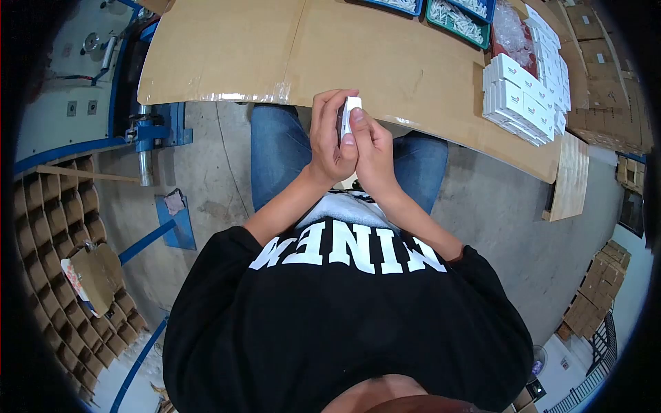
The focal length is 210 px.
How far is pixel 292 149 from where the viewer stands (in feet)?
1.67

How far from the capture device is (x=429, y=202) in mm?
577

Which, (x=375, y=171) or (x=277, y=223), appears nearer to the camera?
(x=375, y=171)

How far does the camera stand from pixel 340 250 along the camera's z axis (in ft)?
0.80

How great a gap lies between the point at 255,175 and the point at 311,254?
0.35 meters

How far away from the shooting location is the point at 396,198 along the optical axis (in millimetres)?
303

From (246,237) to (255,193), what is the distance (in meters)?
0.21

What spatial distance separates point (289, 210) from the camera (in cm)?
34.2

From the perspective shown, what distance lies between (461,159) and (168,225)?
225.1cm

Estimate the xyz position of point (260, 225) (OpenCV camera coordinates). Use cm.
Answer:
(-13.0, 4.4, 34.5)

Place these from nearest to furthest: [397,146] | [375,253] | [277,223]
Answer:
[375,253], [277,223], [397,146]

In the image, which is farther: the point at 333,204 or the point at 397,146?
the point at 397,146

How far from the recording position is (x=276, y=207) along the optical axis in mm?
344

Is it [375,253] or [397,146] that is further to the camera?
[397,146]

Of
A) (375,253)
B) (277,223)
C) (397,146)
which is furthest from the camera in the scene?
(397,146)

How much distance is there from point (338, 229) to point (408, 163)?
36.7cm

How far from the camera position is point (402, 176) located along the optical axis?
1.798 ft

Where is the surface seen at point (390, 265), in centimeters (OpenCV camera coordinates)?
(6.8, 8.2, 24.9)

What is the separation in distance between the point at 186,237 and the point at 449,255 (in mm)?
1748

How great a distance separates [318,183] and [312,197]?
0.03m

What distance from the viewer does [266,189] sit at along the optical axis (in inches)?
19.39

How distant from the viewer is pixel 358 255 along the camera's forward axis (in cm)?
25.5

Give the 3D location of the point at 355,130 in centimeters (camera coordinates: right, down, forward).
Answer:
(2.6, -8.9, 26.2)
